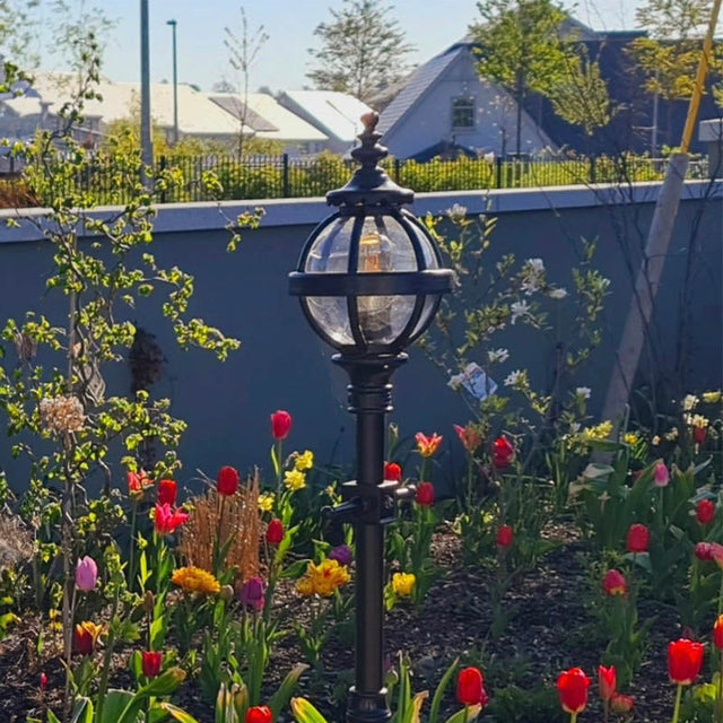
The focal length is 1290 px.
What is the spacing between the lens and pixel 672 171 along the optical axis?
257 inches

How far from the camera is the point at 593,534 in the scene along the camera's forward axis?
194 inches

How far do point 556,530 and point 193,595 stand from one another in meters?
1.90

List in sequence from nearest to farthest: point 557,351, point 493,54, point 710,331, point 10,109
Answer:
point 557,351 → point 710,331 → point 493,54 → point 10,109

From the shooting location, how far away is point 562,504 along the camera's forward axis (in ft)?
18.0

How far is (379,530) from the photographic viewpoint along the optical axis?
271 cm

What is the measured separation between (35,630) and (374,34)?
3523 cm

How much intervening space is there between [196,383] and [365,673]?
3096 millimetres

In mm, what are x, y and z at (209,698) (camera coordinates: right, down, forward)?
(-417, 925, 3539)

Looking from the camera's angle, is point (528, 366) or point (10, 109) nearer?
point (528, 366)

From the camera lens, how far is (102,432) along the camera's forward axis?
379 centimetres

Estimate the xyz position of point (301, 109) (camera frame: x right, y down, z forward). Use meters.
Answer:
(-2.08, -8.70, 44.44)

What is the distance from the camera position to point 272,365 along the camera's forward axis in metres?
6.00

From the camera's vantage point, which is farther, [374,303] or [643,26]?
[643,26]

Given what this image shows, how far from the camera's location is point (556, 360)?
23.2 ft

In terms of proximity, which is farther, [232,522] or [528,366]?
[528,366]

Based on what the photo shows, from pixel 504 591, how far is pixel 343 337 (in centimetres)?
205

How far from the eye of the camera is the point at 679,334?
23.3 feet

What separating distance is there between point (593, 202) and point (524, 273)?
2226 millimetres

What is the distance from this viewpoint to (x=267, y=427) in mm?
5996

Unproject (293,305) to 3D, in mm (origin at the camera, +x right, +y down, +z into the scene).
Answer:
(-319, -261, 6016)

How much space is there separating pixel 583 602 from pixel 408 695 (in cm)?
169

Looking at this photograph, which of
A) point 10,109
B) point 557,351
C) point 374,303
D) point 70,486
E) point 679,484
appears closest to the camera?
point 374,303
